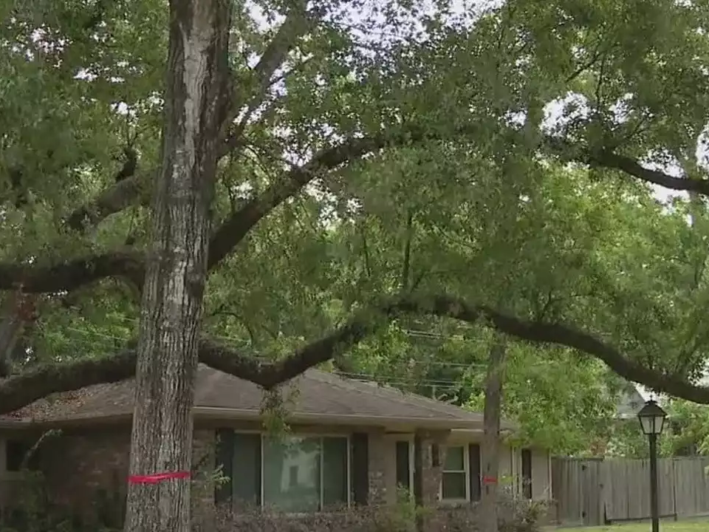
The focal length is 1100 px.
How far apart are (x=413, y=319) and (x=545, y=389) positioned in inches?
387

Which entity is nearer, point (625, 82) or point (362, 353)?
point (625, 82)

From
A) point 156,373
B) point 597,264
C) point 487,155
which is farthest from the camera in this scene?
point 597,264

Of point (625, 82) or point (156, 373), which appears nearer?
point (156, 373)

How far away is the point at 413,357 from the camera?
18574 mm

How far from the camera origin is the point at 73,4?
9.64 m

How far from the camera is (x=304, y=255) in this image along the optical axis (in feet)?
40.2

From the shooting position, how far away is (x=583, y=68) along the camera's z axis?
10.7 metres

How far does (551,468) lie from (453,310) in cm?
1870

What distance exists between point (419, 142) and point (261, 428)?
9.53 meters

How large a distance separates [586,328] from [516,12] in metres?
3.56

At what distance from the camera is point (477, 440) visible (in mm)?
24128

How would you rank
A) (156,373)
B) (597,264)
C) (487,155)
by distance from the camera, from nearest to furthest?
1. (156,373)
2. (487,155)
3. (597,264)

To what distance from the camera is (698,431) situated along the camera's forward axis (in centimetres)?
3713

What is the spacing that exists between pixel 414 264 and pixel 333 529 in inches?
327

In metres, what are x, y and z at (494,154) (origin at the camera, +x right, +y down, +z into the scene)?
(1.21, -0.96, 9.46)

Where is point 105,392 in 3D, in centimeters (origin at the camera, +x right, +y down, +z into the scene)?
(-447, 228, 1974)

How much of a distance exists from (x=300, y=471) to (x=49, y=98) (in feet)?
35.8

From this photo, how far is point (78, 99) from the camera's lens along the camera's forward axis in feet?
33.3

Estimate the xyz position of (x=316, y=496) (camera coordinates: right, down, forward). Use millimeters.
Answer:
(-666, 4027, 19191)

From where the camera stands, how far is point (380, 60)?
9827 millimetres

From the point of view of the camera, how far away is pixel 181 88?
335 inches
